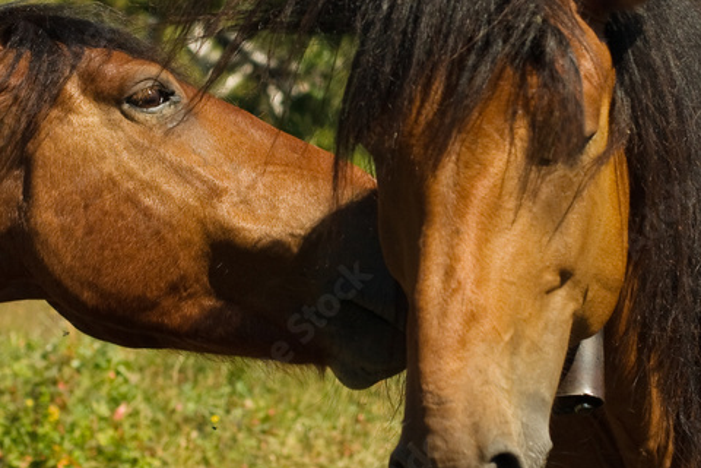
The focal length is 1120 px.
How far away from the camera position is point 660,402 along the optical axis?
2.21 m

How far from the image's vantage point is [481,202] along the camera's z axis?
176 centimetres

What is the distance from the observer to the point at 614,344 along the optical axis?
2.18 metres

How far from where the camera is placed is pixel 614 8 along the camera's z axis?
1.89 metres

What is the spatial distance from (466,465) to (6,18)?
1701mm

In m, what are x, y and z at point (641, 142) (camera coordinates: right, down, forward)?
(0.52, -0.16, 1.99)

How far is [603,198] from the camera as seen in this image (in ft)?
6.17

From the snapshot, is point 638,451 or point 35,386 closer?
point 638,451

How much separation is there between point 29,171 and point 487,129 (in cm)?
129

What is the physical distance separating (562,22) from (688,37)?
352 mm

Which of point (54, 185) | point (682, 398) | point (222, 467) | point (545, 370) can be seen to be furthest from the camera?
point (222, 467)

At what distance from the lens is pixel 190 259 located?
2698 millimetres

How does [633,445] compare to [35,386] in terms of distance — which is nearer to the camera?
[633,445]

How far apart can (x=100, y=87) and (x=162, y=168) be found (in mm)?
249

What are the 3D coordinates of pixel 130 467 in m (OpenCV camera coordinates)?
(-1.03, 1.08, 5.32)

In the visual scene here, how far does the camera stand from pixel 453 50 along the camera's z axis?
179 cm

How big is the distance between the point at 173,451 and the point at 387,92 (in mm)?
4062

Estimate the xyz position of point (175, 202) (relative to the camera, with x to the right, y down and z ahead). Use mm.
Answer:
(-414, -76, 2658)

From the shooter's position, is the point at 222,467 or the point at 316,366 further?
the point at 222,467

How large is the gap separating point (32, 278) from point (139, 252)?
31cm

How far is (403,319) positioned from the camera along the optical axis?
2434 mm

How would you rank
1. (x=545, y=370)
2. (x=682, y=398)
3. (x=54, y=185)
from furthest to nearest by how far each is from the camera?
(x=54, y=185)
(x=682, y=398)
(x=545, y=370)

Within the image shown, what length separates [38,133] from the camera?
262 cm
